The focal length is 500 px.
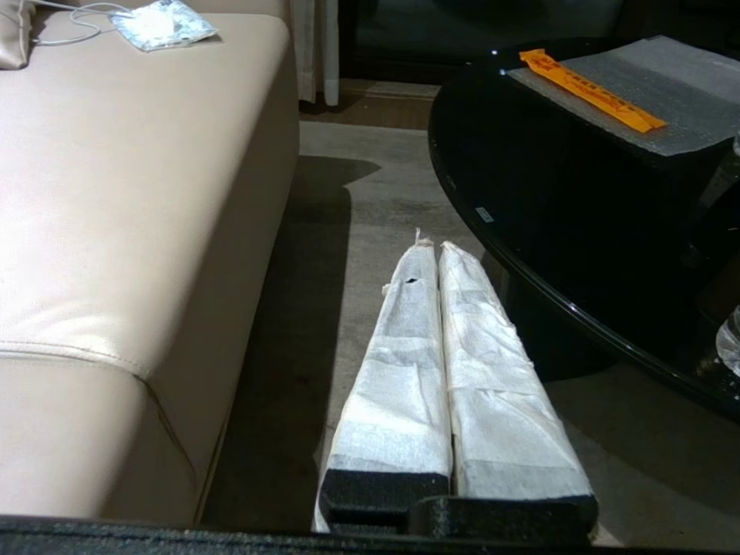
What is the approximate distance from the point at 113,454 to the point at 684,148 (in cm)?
74.1

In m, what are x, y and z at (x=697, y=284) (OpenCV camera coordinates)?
(0.319, 0.007, 0.473)

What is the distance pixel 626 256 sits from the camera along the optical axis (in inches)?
19.74

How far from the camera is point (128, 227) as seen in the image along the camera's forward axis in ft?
1.633

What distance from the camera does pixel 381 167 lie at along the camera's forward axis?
4.522 feet

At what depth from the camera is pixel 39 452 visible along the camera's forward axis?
0.334 m

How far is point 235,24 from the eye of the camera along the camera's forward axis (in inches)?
34.86

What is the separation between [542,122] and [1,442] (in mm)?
696

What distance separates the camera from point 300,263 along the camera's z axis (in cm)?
109.8

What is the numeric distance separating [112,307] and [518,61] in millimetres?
736

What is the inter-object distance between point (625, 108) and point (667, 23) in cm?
122.4

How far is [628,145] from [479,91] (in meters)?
0.235

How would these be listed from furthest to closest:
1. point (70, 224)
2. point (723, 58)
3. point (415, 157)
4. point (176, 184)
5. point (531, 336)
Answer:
point (415, 157)
point (723, 58)
point (531, 336)
point (176, 184)
point (70, 224)

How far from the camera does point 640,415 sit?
854 millimetres

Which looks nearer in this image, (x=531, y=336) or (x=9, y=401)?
(x=9, y=401)

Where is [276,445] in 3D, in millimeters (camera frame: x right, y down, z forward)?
(-149, 268, 795)

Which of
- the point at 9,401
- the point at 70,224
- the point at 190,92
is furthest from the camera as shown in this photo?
the point at 190,92

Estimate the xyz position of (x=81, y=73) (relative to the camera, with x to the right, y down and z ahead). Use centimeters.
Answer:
(-40.3, -28.5, 71.5)

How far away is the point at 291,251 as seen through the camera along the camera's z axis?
1127 millimetres

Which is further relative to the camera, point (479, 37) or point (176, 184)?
point (479, 37)

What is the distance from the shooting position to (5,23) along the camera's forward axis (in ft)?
2.380

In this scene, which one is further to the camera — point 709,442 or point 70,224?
point 709,442

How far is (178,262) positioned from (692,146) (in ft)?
2.197
